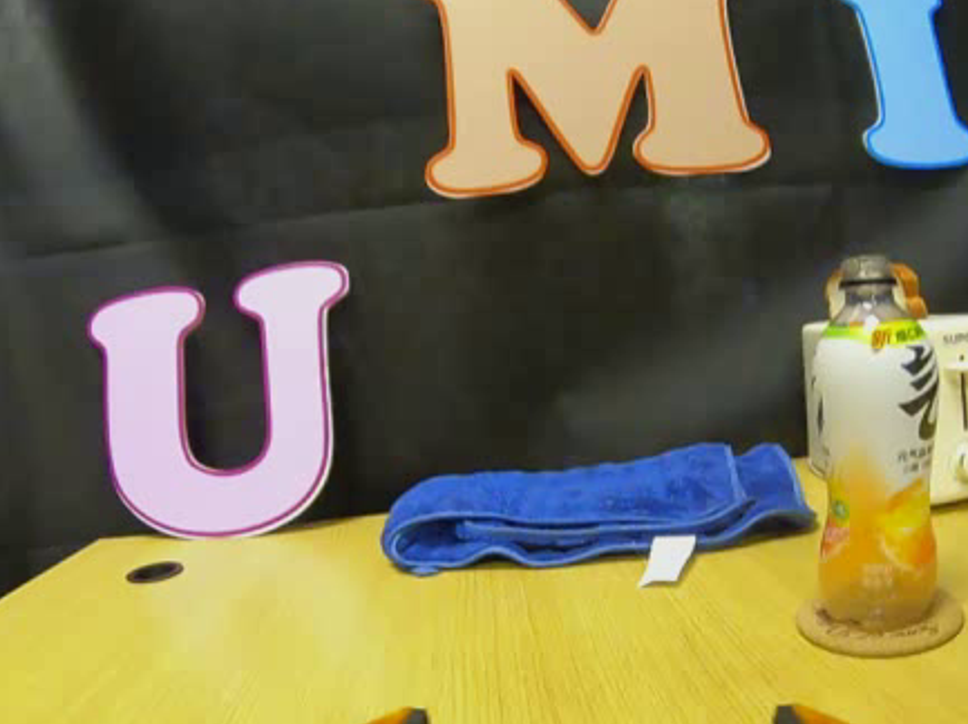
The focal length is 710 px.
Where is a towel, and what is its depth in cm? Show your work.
Location: (544, 517)
Opposite edges: (384, 535), (796, 483)
Apparent size = √((796 - 384)² + (535 - 483)²) = 415 px
Real size ≈ 35.4 cm
Depth = focal length × real size / apparent size = 710 × 35.4 / 415 = 60.6 cm
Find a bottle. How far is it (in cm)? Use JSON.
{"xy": [872, 360], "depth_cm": 30.3}
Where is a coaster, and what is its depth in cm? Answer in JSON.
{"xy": [881, 644], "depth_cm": 31.1}
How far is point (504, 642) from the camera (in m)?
0.382
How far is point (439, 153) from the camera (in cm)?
66.3
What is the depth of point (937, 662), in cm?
29.0
